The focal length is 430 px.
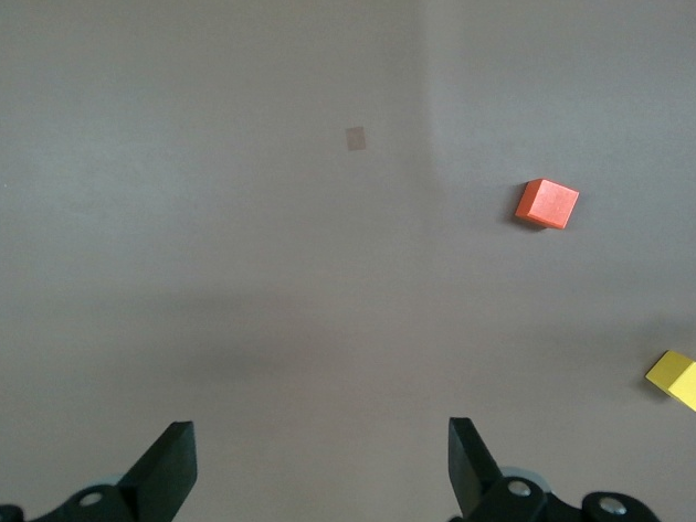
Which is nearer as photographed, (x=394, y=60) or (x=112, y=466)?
(x=394, y=60)

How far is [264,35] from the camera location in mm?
556

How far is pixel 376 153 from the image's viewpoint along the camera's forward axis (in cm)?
56.7

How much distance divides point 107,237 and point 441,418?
53.4 cm

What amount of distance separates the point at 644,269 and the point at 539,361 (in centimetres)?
18.6

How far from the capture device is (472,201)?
1.863ft

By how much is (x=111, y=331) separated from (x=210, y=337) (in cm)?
14.5

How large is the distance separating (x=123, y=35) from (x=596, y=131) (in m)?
0.632

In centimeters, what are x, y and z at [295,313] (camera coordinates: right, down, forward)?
(-7.3, 7.4, 59.6)

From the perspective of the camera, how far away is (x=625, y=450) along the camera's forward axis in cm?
59.7

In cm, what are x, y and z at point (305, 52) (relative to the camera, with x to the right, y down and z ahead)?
(-5.5, -27.1, 55.6)

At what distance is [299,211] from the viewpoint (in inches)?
22.82

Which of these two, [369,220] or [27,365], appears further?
[27,365]

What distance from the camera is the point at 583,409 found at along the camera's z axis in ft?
1.945

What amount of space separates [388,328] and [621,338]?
12.62 inches

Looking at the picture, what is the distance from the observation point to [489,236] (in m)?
0.572

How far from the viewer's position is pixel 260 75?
562 mm

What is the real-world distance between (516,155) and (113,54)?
1.800 ft

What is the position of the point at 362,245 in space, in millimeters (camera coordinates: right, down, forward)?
(20, -21, 581)

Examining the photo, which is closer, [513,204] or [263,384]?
[513,204]

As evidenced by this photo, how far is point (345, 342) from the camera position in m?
0.597
